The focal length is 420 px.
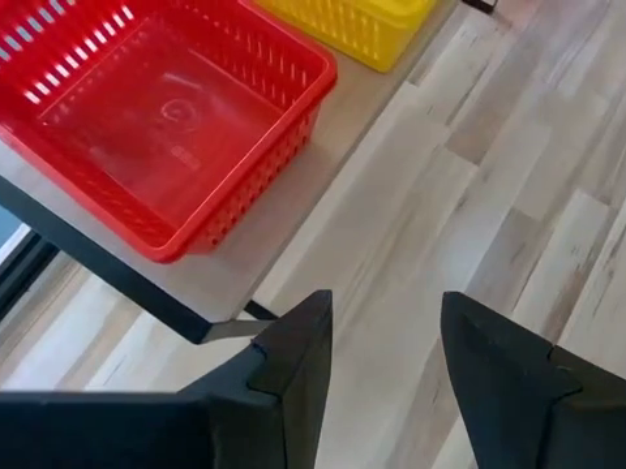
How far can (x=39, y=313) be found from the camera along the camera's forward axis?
1.252 ft

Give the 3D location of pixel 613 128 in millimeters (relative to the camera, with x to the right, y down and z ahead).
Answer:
(298, -106, 388)

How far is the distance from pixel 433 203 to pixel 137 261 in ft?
0.849

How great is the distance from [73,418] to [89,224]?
0.209 m

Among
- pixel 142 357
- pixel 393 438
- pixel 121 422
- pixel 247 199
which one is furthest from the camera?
pixel 142 357

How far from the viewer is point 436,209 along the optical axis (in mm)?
380

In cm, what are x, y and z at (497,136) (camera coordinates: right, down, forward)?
(18.0, -9.6, 39.5)

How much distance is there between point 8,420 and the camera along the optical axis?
1.43 inches

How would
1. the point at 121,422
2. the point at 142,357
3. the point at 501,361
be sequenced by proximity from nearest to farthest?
1. the point at 121,422
2. the point at 501,361
3. the point at 142,357

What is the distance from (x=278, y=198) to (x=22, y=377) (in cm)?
28.8

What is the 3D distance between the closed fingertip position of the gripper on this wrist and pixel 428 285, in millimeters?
267

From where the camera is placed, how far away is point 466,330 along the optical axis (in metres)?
0.085

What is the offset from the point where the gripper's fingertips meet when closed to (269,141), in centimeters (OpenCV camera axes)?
(-3.9, -5.8, 6.9)

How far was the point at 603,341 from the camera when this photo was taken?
0.335 m

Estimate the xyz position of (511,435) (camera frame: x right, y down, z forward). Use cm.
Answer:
(3.3, 3.4, 6.7)

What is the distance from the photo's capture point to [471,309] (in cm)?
8.9

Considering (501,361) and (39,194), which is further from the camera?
(39,194)

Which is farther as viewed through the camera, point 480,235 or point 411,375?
point 480,235

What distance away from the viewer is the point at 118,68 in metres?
0.260

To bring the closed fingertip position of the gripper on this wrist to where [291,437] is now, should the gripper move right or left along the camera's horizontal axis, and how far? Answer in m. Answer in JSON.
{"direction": "left", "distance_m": 0.025}

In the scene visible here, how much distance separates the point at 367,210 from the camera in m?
0.385

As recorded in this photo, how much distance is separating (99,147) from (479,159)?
313 millimetres

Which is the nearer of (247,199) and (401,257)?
(247,199)

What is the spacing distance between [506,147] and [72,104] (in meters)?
0.352

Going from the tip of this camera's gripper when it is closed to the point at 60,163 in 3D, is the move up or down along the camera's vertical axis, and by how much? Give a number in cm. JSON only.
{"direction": "up", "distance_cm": 5.1}

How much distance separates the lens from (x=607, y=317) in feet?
1.116

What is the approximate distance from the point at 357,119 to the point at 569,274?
0.251 m
